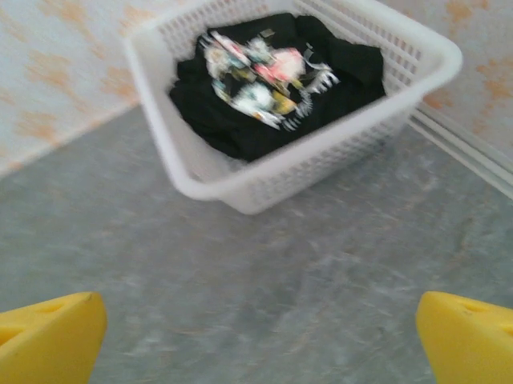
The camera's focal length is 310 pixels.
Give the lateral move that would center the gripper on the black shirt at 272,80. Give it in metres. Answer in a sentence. Taken left-right from the claw, the black shirt at 272,80 is located 0.014 metres right.
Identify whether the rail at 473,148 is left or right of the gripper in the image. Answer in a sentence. Relative to the end effector, the rail at 473,148 falls on the right.
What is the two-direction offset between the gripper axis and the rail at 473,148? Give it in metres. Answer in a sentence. To center the rail at 473,148 on the tool axis, the gripper moves 0.223 metres right and 0.031 metres down.
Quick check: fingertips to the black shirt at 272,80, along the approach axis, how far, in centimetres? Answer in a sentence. The along-axis distance from the fingertips to the black shirt at 272,80 works out to 29.3 centimetres.
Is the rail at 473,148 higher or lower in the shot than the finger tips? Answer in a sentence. In the shot, the rail at 473,148 appears higher than the finger tips.
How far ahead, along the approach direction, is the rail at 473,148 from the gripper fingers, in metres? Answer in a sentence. Depth-wise, along the approach, the rail at 473,148 lies in front of the fingers by 0.243 metres.
